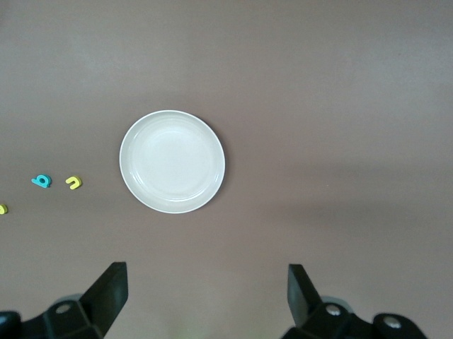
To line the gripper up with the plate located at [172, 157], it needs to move 0.09 m left.
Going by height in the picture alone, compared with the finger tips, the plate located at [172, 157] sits higher.
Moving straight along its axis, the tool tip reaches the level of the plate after 0.38 m.
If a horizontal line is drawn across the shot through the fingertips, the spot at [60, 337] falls below it.
